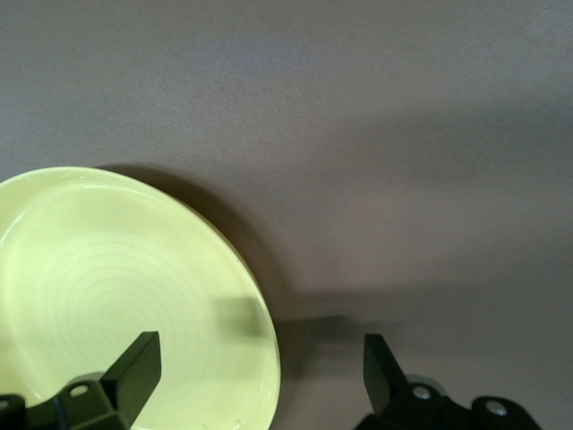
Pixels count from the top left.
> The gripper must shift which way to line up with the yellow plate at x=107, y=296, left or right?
Left
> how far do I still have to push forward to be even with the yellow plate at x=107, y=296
2.3 cm
